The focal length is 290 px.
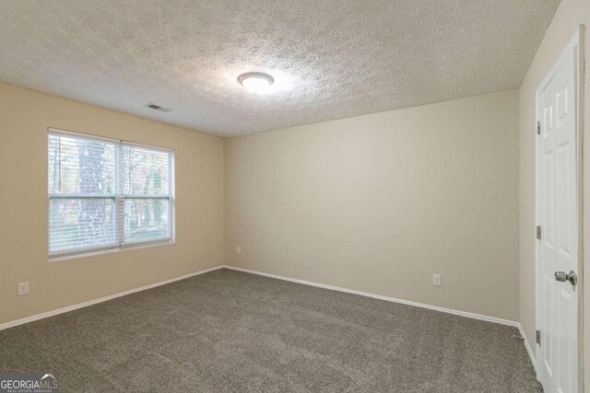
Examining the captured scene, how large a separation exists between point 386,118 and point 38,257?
14.0ft

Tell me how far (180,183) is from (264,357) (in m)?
3.08

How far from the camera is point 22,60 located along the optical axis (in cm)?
232

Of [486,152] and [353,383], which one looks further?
[486,152]

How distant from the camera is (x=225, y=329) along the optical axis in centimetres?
284

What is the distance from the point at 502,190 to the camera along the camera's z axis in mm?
2943

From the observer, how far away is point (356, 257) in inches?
153

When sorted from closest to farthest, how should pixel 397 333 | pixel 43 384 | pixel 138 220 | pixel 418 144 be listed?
pixel 43 384 → pixel 397 333 → pixel 418 144 → pixel 138 220

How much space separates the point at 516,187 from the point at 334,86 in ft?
6.87

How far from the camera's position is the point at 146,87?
9.50 ft

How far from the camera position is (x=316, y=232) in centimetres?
425

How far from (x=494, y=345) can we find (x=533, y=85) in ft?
7.27

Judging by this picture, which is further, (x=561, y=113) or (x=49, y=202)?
(x=49, y=202)

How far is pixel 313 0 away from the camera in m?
1.61

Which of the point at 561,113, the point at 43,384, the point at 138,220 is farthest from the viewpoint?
the point at 138,220

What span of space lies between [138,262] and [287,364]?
9.07 ft

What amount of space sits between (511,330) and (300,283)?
2.56m

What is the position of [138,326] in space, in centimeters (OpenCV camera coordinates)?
(-157, 131, 288)

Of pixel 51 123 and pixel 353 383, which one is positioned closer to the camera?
pixel 353 383

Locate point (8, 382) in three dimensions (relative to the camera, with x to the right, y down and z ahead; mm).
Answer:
(-1982, 1290, 1985)

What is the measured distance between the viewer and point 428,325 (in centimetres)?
291

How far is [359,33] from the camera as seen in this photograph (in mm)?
1944

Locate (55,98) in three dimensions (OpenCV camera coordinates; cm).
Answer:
(-265, -109, 317)
